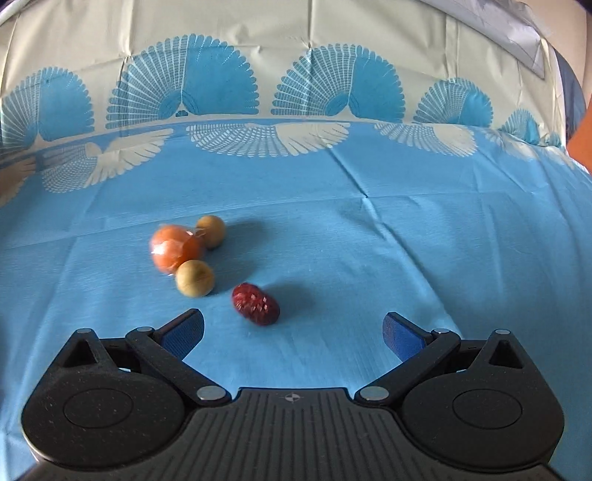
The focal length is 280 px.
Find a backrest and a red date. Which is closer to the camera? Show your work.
Backrest: at (296, 48), depth ≈ 38.9 cm
Red date: at (255, 304), depth ≈ 16.4 cm
Depths: 16.4 < 38.9
Answer: red date
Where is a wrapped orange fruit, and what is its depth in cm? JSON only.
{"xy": [175, 249], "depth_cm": 18.1}
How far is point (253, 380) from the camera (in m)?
0.14
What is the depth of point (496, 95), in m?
0.49
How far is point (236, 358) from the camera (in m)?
0.15
